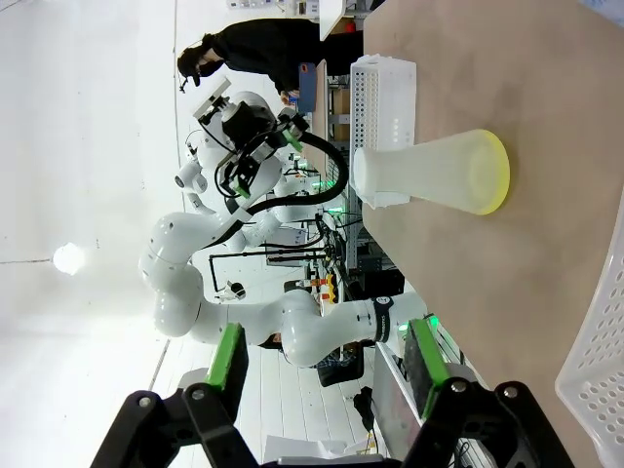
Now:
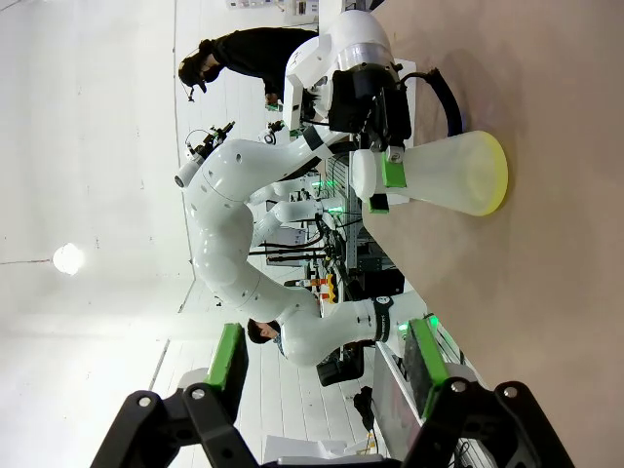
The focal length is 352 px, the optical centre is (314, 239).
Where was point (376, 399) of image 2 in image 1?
[376, 399]
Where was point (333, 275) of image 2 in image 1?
[333, 275]
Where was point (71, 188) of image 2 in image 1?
[71, 188]
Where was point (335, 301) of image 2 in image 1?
[335, 302]
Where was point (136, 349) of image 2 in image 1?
[136, 349]
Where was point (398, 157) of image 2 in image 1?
moved
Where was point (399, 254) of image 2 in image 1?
[398, 254]
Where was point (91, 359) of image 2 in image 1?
[90, 359]
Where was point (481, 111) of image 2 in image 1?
[483, 110]
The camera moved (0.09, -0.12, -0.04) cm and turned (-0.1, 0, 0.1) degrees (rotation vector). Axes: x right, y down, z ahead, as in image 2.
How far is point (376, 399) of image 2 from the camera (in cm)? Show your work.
Match in image 1: (376, 399)
Lens distortion: too large to triangulate
Depth ~ 123.6 cm
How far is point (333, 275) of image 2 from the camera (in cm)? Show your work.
Match in image 1: (333, 275)
Lens distortion: small
Corrected for the turn = (333, 275) rotated by (0.1, 0, -0.1) degrees = (333, 274)
Shift in y = 274 - 275 = -1 px, too small to triangulate
Depth ~ 211.9 cm
